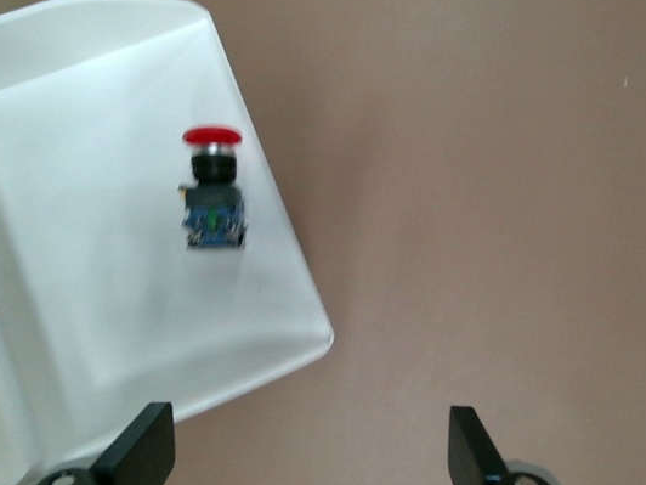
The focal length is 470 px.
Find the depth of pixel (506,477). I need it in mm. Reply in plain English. In this image, the depth of pixel (506,477) is roughly 107 mm.
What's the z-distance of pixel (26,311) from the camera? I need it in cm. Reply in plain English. Seen from the camera, pixel (26,311) lies at a depth of 34.1 cm.
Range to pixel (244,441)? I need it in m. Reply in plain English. From the viewpoint of this photo, pixel (244,441) is 0.442 m away.
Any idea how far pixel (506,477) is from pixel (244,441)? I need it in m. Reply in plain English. The distance separating pixel (506,477) and pixel (244,441) is roughly 0.378 m.
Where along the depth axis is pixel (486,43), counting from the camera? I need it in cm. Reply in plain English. Pixel (486,43) sits 48.5 cm from the camera.
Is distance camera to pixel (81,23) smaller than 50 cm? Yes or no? yes
